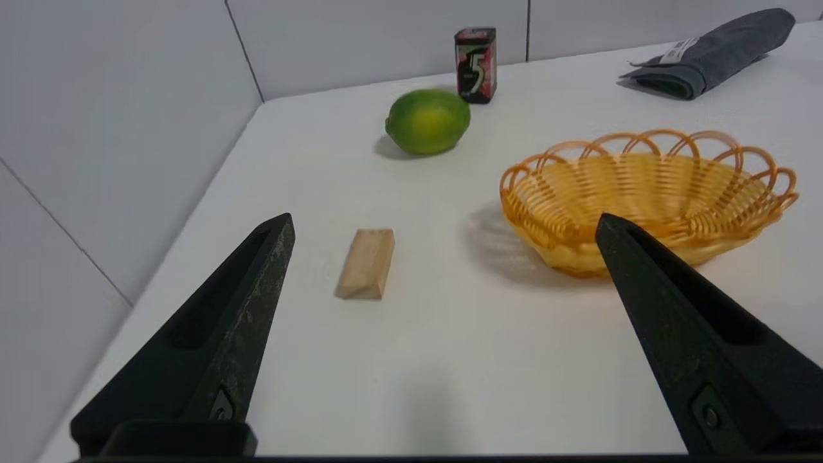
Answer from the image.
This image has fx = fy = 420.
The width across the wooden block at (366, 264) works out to three centimetres.
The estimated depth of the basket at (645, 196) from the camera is thirty-two centimetres.
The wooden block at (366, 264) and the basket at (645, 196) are twenty-two centimetres apart.
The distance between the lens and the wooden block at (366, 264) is thirty-one centimetres.
